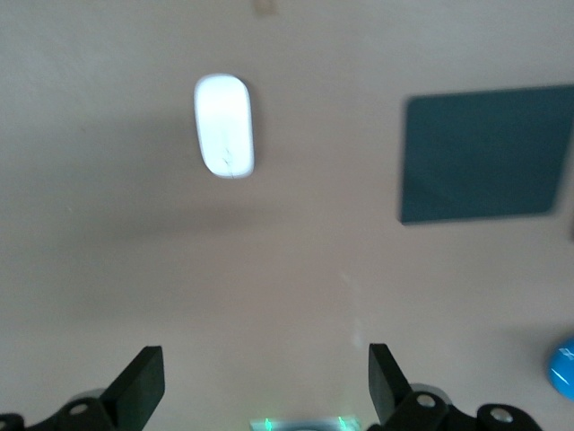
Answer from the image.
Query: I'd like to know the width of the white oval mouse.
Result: 2.6 inches
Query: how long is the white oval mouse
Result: 4.6 inches
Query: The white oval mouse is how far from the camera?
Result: 15.8 inches
